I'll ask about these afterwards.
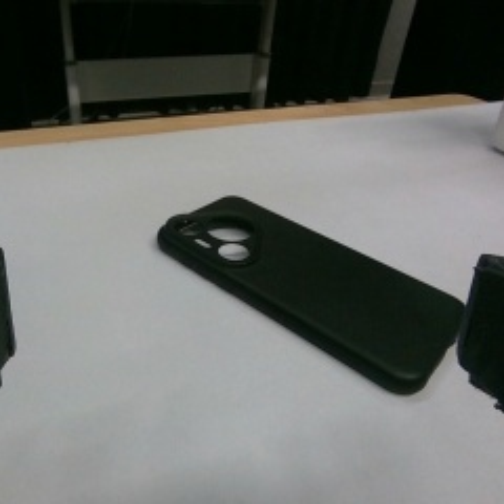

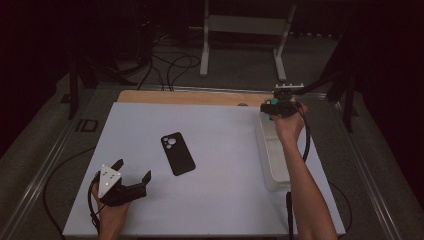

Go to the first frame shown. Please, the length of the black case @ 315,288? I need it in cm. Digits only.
15.9
